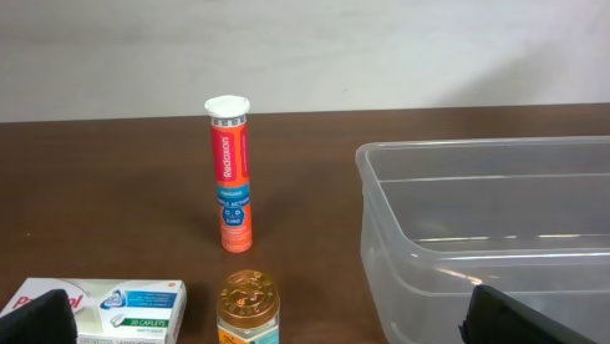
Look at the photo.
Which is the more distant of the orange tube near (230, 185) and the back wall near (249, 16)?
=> Of the orange tube near (230, 185) and the back wall near (249, 16), the more distant from the viewpoint is the back wall.
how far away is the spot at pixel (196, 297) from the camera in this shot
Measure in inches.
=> The camera sees the spot at pixel (196, 297) at a depth of 12.2 in.
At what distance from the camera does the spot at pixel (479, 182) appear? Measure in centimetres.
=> In this image, the depth of the spot at pixel (479, 182) is roughly 34.7 cm.
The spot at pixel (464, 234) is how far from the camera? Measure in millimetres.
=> Relative to the camera, the spot at pixel (464, 234) sits at a depth of 376 mm.
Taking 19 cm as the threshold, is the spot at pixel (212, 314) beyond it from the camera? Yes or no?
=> yes
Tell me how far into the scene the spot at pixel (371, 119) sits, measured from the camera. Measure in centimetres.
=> The distance between the lens and the spot at pixel (371, 119) is 61.5 cm.
